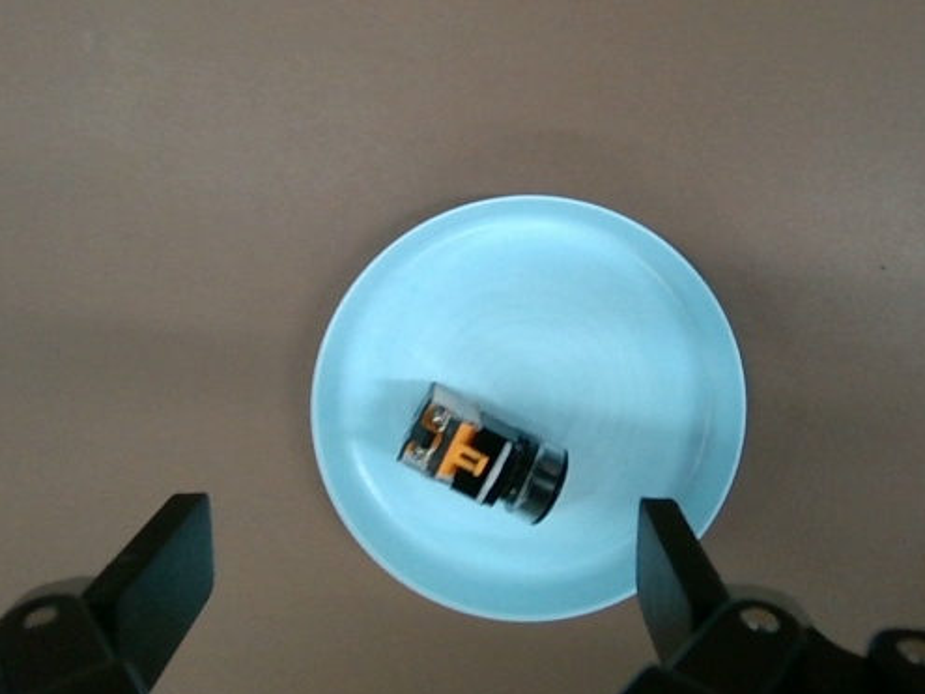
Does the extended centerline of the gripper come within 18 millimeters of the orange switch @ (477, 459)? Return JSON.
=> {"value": false}
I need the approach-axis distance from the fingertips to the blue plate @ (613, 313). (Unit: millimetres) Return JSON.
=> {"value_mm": 161}
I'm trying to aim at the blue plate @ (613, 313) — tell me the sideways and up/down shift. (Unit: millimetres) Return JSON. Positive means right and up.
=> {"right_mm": 74, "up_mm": 26}
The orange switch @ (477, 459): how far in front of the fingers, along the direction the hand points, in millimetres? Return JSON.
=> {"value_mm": 128}
